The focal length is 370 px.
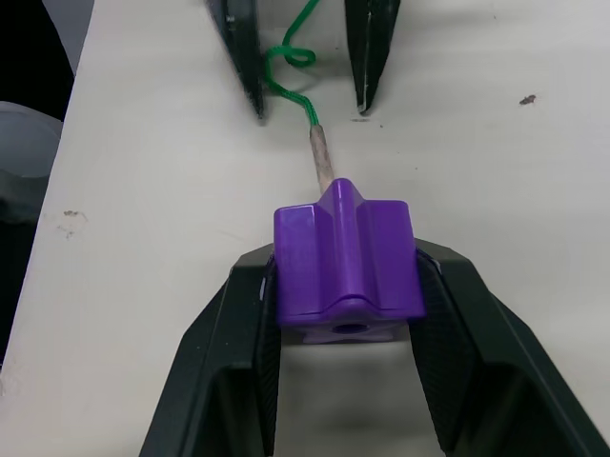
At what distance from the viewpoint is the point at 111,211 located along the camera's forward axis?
10.9 cm

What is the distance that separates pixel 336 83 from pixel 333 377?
9.3 cm

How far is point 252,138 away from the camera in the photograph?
11.9cm

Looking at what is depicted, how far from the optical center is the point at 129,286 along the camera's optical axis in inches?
3.89

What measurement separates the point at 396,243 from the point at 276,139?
0.057 m

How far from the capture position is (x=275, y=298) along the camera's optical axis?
0.252 feet

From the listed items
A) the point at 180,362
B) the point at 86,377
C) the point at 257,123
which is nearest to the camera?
the point at 180,362

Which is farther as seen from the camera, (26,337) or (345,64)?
(345,64)

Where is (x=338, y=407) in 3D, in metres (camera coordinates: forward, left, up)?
(0.086, -0.008, -0.042)

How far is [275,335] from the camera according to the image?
76 millimetres

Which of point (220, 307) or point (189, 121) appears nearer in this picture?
point (220, 307)

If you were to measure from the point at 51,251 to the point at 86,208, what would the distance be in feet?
0.050

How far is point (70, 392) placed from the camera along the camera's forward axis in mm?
87

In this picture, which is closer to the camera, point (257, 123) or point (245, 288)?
point (245, 288)

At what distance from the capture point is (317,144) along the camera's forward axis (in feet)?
0.378

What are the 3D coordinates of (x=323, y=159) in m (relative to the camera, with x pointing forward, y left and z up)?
(0.112, -0.006, 0.020)

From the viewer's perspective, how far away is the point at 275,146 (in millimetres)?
118

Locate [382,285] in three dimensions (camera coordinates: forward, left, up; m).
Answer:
(0.076, -0.016, -0.012)

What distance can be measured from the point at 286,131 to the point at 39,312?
86mm

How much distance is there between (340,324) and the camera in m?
0.076

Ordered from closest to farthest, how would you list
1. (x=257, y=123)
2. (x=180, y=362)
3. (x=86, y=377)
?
(x=180, y=362), (x=86, y=377), (x=257, y=123)

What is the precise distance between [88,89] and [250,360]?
12.1 cm

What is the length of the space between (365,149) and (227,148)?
4.3cm
